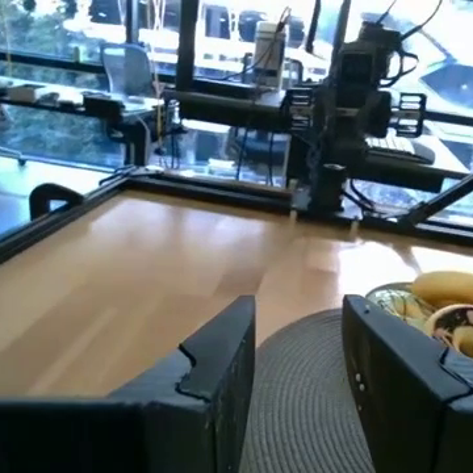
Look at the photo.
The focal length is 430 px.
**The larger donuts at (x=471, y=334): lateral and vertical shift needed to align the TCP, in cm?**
To line the gripper up with the larger donuts at (x=471, y=334), it should move 17.1 cm to the right and 14.8 cm down.

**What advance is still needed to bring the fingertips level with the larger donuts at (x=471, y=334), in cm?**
Projected onto the approach axis, the distance from the fingertips to the larger donuts at (x=471, y=334) comes to 22.6 cm.

